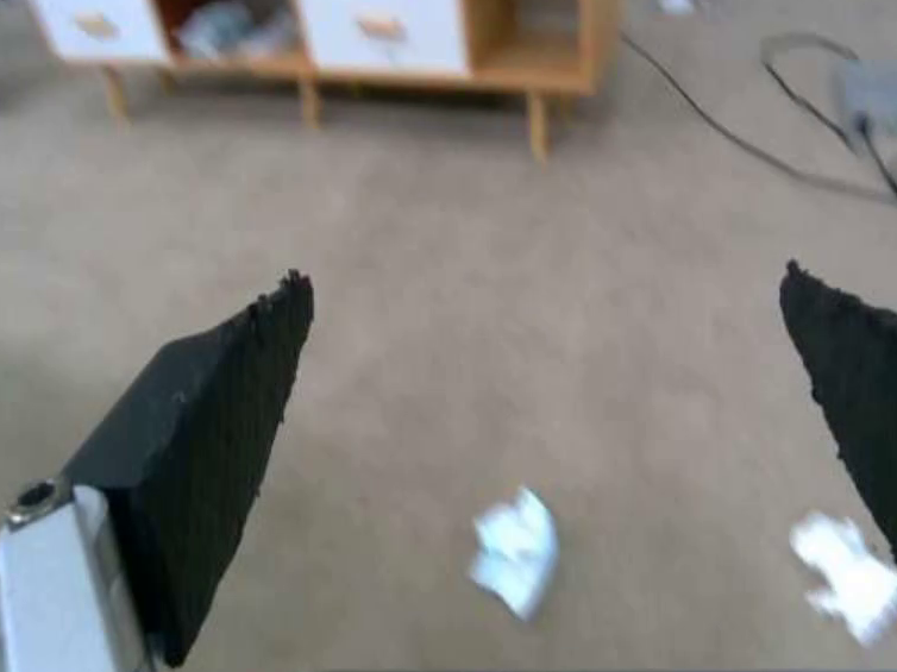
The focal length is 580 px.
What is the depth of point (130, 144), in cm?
178.1
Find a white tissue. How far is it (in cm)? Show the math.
Location: (513, 566)
Opposite edges: (480, 517), (551, 575)
Span in the image = √((551 - 480)² + (575 - 517)²) = 92 px
Actual span ≈ 12.0 cm
Depth = focal length · actual span / span in the image = 580 · 12.0 / 92 = 75.7 cm
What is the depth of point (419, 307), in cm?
110.6
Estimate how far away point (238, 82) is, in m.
2.02
